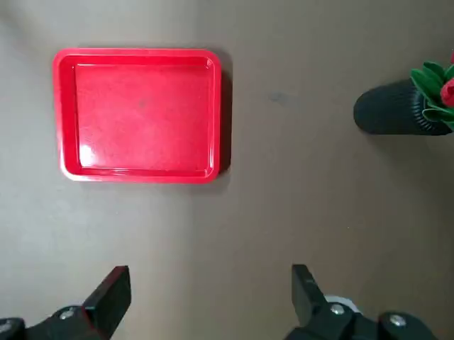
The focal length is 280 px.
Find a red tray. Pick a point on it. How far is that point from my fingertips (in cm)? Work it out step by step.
Where the fingertips would meet: pixel (212, 267), depth ≈ 15.6 cm
Red tray: pixel (137, 110), depth ≈ 57.4 cm
Forward = object depth - fingertip depth = 57.4 - 15.6 = 41.8 cm
Right of the fingertips ≈ -18.0 cm
Down from the fingertips ≈ -18.3 cm
Distance = √(forward² + right² + down²) = √(41.8² + (-18.0)² + (-18.3)²) = 49.1 cm
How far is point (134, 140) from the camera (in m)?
0.58
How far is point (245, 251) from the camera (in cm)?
61.7
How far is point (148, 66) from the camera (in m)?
0.56
